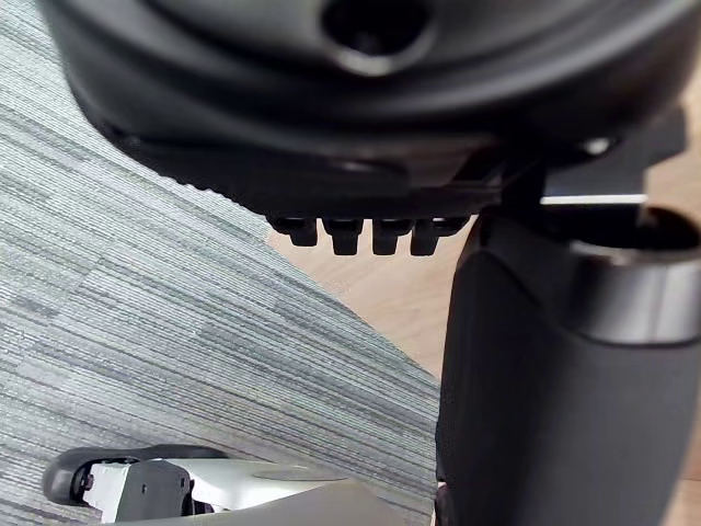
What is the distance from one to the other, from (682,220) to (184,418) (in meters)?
0.49

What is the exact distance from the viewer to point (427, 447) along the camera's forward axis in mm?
546

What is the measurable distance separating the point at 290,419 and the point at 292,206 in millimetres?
459

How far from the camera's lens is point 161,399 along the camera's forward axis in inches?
16.15

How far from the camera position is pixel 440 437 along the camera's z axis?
73 mm

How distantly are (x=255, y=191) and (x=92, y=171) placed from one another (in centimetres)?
53.4

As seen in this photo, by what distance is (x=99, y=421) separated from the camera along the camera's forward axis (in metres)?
0.38

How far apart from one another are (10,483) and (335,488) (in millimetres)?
424

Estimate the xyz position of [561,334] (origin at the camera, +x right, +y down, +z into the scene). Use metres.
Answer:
(0.026, 0.007, 0.044)

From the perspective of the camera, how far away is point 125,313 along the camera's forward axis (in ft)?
1.37

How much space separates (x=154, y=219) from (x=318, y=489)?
450 mm

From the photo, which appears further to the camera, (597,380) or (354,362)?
(354,362)

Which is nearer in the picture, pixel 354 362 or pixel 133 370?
pixel 133 370

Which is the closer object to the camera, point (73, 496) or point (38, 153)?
point (73, 496)

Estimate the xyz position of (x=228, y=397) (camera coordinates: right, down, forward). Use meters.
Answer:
(-0.184, 0.159, 0.442)

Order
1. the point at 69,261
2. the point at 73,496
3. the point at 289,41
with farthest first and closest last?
the point at 69,261 → the point at 73,496 → the point at 289,41

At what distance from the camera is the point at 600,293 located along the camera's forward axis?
4.0 cm

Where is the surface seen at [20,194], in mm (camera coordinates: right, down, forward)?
(-434, -106, 405)

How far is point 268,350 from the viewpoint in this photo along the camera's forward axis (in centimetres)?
47.9

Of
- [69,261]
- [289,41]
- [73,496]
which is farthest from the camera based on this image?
[69,261]

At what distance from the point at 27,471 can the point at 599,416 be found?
53.5 cm

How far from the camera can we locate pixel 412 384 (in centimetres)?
56.5

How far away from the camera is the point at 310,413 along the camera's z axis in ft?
1.58
